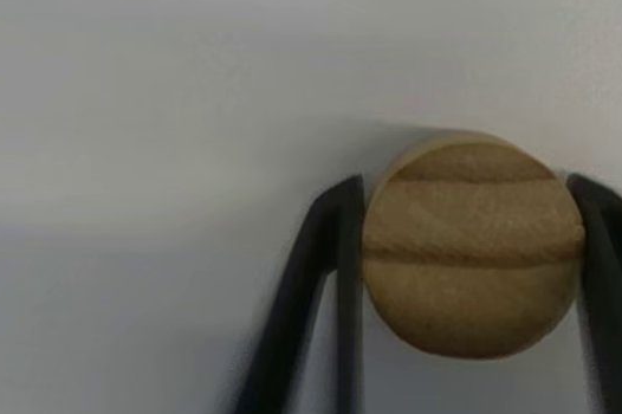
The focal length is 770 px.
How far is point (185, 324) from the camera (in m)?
0.135
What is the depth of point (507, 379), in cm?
13.5
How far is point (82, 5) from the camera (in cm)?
12.1
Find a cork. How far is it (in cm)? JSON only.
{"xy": [474, 220], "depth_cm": 10.4}
